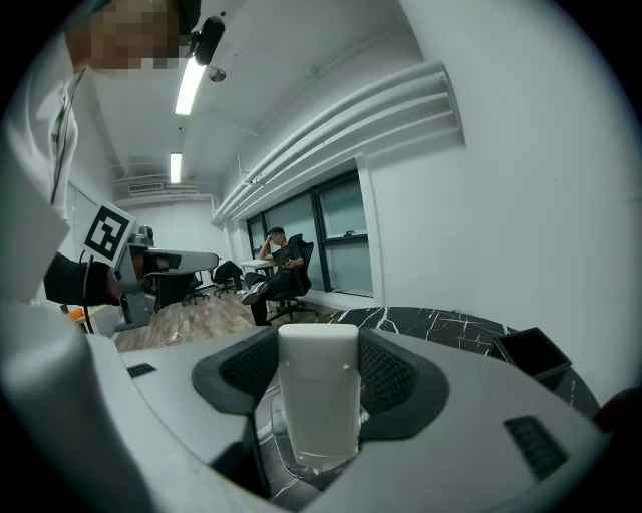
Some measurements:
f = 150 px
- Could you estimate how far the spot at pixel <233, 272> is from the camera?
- 337.1 cm.
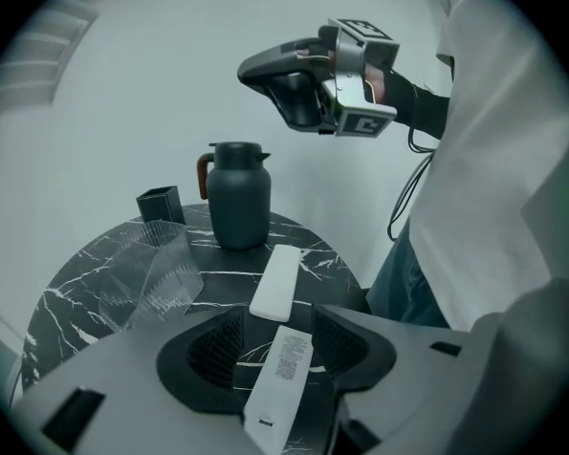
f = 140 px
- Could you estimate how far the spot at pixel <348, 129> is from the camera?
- 14.7 cm.
